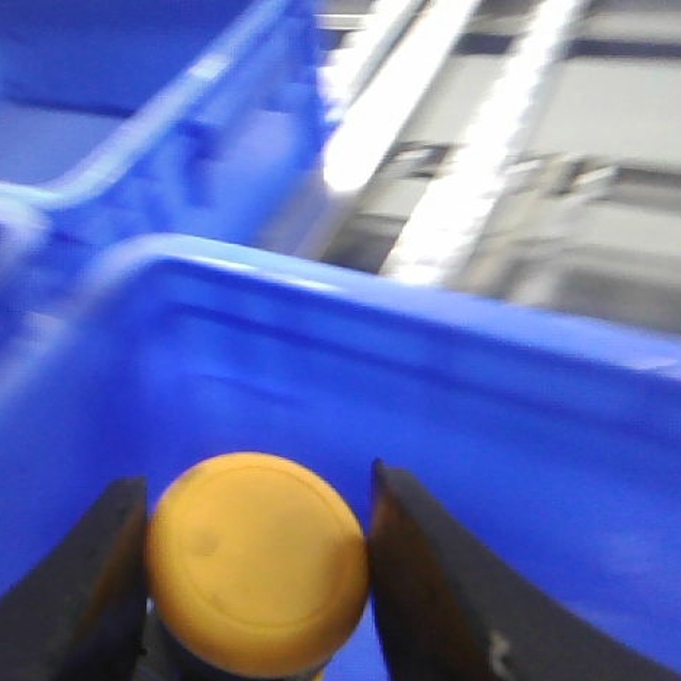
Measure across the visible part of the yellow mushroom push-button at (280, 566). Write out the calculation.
Physical span ~ 3.2 cm
Opposite edges: (147, 566), (366, 566)
Span in pixels = 366 - 147 = 219 px
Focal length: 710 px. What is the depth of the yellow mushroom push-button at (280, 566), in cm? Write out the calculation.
Depth = focal length * physical span / span in pixels = 710 * 3.2 / 219 = 10.4 cm
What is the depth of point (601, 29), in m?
0.737
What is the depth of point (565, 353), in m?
0.228
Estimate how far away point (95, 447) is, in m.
0.307
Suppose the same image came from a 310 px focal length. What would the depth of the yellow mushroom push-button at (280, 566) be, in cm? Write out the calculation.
Depth = focal length * physical span / span in pixels = 310 * 3.2 / 219 = 4.5 cm
